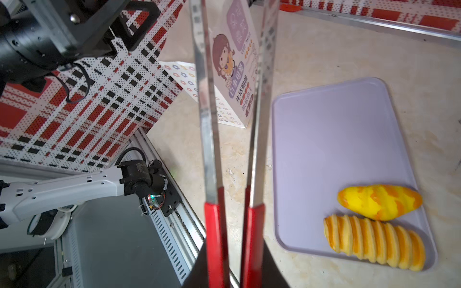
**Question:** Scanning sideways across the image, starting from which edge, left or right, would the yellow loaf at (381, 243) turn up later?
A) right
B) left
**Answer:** B)

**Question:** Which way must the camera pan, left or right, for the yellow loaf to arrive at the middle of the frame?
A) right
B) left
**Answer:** A)

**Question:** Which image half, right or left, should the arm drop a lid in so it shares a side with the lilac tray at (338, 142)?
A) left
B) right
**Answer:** B)

